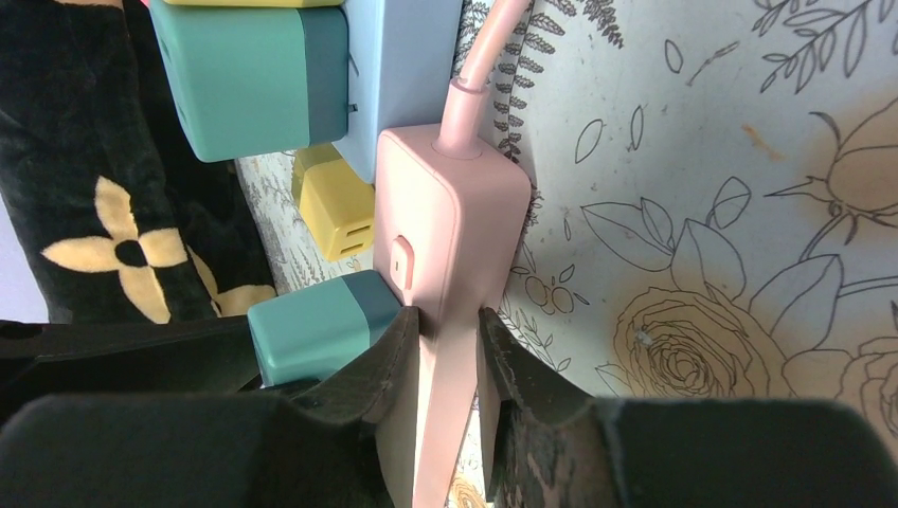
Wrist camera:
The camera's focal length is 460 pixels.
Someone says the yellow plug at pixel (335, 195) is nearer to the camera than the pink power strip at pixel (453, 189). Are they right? no
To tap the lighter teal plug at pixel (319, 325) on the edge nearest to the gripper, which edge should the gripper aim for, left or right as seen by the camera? right
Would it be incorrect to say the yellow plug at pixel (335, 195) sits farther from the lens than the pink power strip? no
